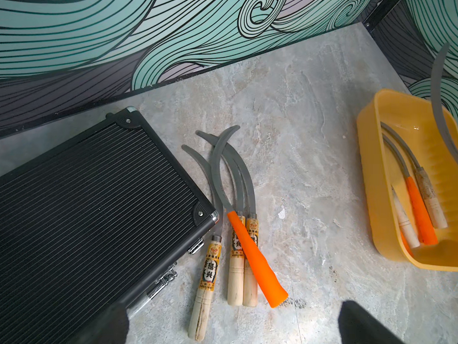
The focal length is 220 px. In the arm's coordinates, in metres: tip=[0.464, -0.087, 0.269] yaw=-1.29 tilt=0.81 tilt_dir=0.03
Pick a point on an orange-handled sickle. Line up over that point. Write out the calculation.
Orange-handled sickle: at (274, 292)
Spot straight below the gripper: (190, 274)
Offset right in the picture ≈ 0.117 m
Offset up in the picture ≈ -0.023 m
Picture right, in the arm's axes = (cos(yaw), sin(yaw)) = (cos(-1.29), sin(-1.29)) = (0.277, -0.961)
Picture up, in the arm's axes = (-sin(yaw), cos(yaw)) = (0.961, 0.277)
Move = offset right × picture right + offset up × picture up = 0.117 × (0.277, -0.961) + (-0.023) × (0.961, 0.277) = (0.010, -0.119) m
Goal = tip + move = (0.464, -0.087) + (0.010, -0.119) = (0.474, -0.206) m
Length of the move = √(0.010² + (-0.119)²) = 0.119 m
Already lined up (within 0.02 m)? 0.119 ≥ 0.02, so no
